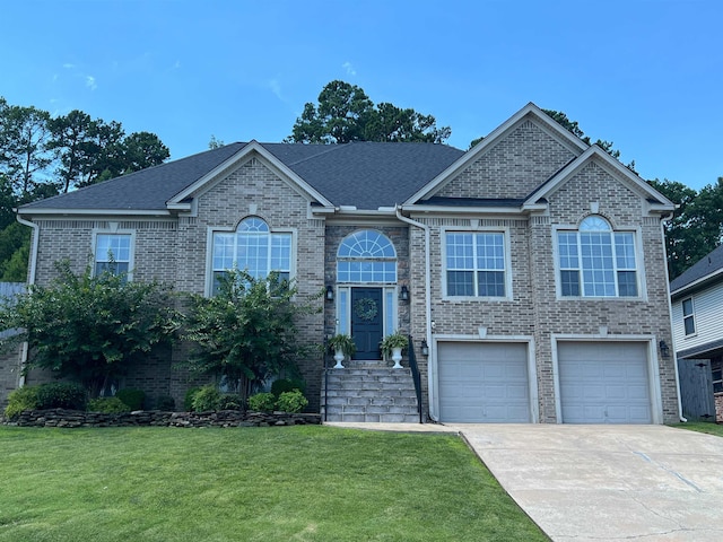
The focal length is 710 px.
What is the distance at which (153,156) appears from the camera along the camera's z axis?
44094 millimetres

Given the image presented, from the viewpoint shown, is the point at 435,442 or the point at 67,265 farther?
the point at 67,265

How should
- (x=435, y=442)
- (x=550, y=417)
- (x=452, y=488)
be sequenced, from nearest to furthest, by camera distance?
1. (x=452, y=488)
2. (x=435, y=442)
3. (x=550, y=417)

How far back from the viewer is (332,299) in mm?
18281

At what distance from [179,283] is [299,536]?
35.8ft

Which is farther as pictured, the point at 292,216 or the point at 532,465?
the point at 292,216

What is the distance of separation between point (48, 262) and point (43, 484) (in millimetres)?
10002

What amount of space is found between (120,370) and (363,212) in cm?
712

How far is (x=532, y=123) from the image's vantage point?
19484 millimetres

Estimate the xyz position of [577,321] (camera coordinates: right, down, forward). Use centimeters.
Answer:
(528, 123, 1745)

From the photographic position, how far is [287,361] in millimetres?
16438

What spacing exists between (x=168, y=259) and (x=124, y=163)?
2787 cm

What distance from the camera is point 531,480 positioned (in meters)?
10.6

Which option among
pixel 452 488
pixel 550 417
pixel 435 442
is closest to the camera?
pixel 452 488

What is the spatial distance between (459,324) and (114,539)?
11.3 metres

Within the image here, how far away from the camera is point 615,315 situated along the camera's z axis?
17484 millimetres

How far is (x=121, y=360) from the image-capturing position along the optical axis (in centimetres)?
1681

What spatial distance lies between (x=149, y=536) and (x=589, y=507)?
5.50 m

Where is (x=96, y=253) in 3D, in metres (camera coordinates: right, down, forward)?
(-6.87, -0.45, 18.53)

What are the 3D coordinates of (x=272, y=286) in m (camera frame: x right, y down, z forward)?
(-2.11, 0.36, 16.97)

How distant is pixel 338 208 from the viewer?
59.8 ft

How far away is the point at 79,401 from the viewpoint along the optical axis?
15719 mm

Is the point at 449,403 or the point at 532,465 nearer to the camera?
the point at 532,465
